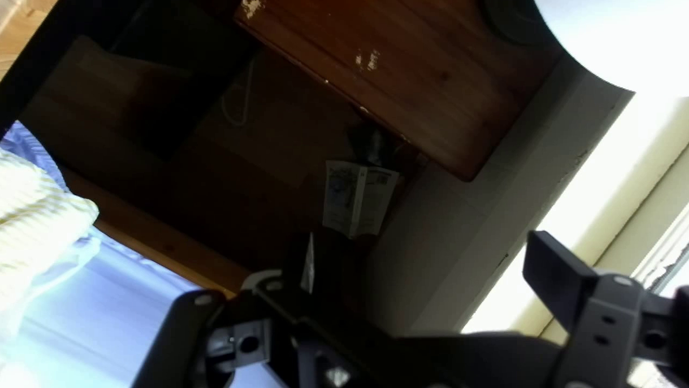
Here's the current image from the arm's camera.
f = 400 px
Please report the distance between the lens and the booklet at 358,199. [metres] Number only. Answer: 1.104
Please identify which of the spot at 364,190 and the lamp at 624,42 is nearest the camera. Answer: lamp at 624,42
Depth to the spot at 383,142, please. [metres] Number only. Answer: 1.092
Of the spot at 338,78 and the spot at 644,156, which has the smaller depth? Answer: spot at 644,156
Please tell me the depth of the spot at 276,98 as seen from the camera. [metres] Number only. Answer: 1.028
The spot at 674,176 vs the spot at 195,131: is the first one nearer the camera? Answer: Yep
